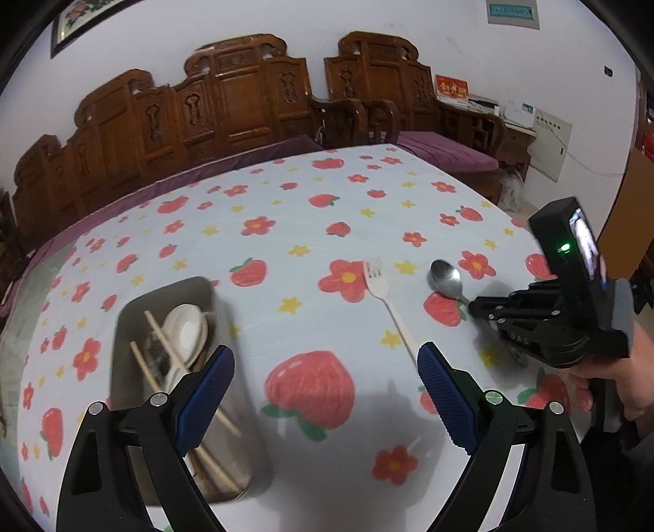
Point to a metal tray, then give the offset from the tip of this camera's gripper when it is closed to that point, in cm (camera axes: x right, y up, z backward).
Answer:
(163, 298), offset (-17.6, 1.2, -10.0)

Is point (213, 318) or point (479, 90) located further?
point (479, 90)

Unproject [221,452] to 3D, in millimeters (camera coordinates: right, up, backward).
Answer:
(-89, -146, -160)

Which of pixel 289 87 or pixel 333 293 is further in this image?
pixel 289 87

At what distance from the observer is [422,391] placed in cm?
19.5

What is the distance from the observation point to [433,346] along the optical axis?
0.11 m

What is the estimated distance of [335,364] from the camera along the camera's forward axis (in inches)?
8.70

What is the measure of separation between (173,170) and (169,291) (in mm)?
1116

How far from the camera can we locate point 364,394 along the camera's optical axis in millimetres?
199

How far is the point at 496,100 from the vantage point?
1144 millimetres

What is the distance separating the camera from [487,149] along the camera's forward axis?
98.8 centimetres

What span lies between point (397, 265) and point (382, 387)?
15.8 cm

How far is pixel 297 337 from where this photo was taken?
0.800 feet

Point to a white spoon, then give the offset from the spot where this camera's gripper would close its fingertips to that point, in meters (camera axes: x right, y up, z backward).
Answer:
(186, 331), offset (-0.141, -0.019, -0.090)

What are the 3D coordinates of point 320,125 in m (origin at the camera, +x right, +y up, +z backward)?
(-0.031, 0.725, -1.041)

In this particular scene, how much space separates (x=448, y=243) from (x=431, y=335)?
16.5 cm

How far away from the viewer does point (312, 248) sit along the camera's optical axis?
0.34 meters

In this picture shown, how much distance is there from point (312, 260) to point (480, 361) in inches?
9.14
